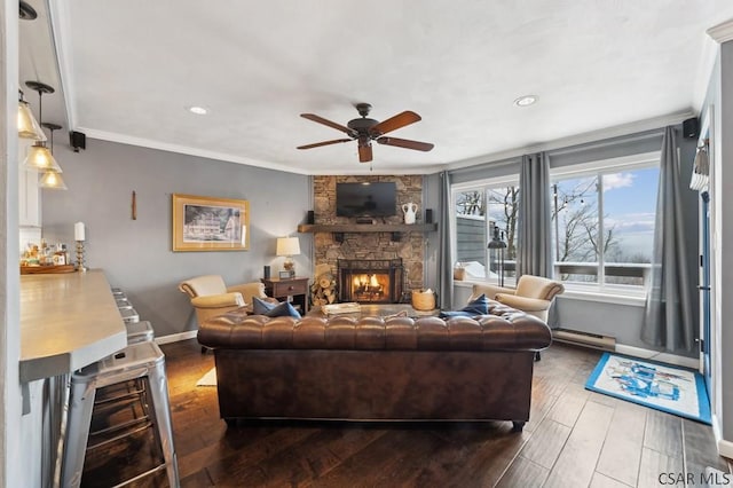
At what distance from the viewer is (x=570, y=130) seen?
147 inches

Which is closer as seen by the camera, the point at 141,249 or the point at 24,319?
the point at 24,319

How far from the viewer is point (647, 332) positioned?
3.41 meters

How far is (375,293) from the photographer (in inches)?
227

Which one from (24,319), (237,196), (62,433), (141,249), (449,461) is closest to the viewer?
(24,319)

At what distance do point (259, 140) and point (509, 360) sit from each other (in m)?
3.66

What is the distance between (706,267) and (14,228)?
4.26m

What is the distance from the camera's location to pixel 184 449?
1994 mm

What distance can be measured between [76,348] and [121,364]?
2.55ft

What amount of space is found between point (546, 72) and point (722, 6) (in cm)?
90

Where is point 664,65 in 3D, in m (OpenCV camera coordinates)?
(2.22, -1.33, 2.39)

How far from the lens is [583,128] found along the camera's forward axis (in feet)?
12.2

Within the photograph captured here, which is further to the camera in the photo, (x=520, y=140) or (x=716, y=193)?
(x=520, y=140)

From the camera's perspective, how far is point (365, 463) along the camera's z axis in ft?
6.11

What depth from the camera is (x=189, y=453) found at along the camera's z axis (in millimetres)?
1962

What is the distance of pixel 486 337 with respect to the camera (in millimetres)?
1997

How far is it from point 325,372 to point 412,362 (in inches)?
22.4

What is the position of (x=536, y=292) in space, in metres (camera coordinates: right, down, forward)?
(1.99, 0.57, 3.74)

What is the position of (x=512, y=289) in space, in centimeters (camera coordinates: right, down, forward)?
(203, 63, 446)

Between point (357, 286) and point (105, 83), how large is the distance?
4.26 metres

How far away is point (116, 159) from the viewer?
386cm

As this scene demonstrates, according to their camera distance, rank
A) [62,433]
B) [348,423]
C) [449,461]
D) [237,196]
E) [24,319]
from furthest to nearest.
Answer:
1. [237,196]
2. [348,423]
3. [449,461]
4. [62,433]
5. [24,319]
